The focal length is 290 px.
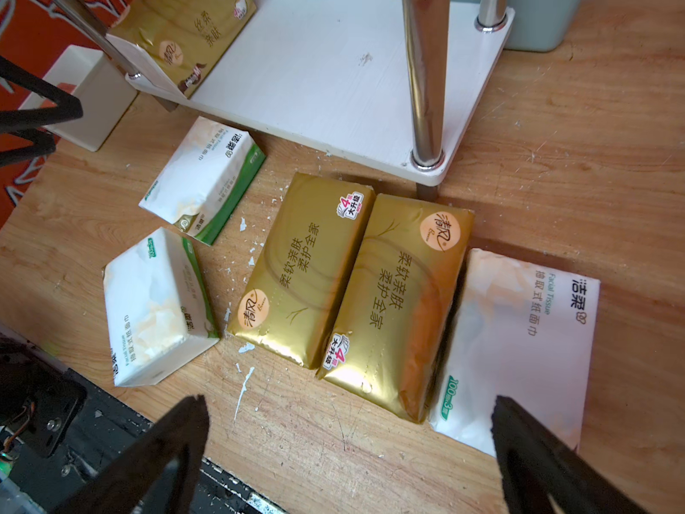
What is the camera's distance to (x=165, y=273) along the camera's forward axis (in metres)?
0.32

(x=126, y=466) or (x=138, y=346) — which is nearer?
(x=126, y=466)

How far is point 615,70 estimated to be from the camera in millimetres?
303

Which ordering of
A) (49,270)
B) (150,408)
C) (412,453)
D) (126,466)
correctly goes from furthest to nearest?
(49,270) → (150,408) → (412,453) → (126,466)

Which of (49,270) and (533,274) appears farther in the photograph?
(49,270)

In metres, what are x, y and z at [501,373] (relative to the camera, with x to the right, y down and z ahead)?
(0.112, 0.076, 0.198)

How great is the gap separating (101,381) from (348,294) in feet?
1.12

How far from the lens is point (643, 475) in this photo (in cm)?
20.3

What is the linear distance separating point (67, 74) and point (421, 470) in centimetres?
76.2

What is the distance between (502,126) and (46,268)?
2.199ft

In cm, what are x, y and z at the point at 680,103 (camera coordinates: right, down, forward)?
(34.1, -14.3, 27.3)

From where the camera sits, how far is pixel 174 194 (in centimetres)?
34.8

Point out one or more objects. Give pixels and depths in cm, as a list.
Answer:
- white box (525, 338): 20.1 cm

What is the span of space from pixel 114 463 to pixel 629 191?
393 millimetres

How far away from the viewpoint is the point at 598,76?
12.04 inches

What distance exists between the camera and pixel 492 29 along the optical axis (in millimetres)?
280

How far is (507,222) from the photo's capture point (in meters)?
0.28

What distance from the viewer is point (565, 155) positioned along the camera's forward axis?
0.949 feet
